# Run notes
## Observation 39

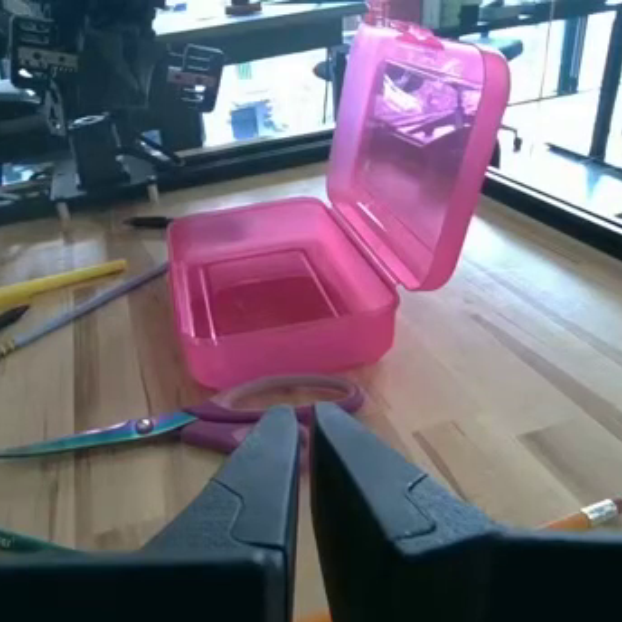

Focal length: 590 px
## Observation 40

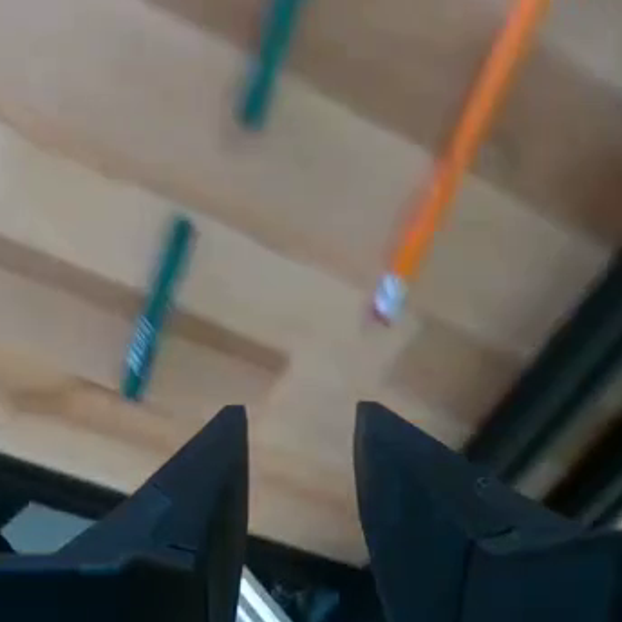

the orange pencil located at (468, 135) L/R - Right.
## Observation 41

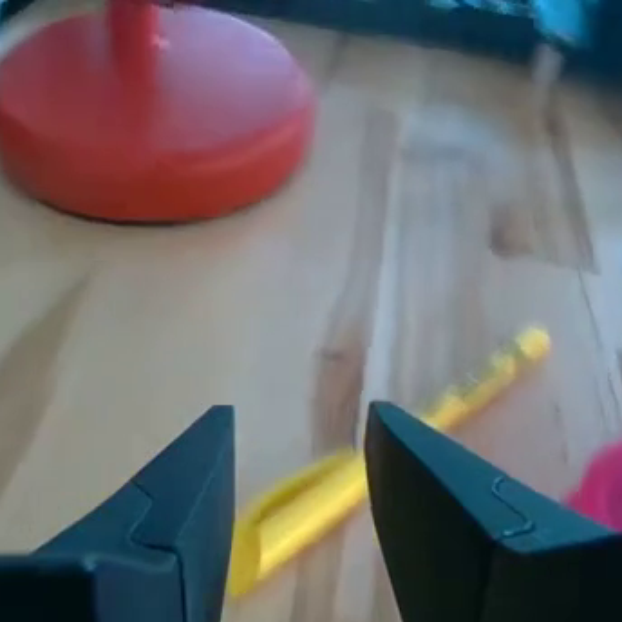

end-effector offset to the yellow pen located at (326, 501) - Right: 1 cm, down: 5 cm, forward: 4 cm.
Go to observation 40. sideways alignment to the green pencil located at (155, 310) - Left: 4 cm.
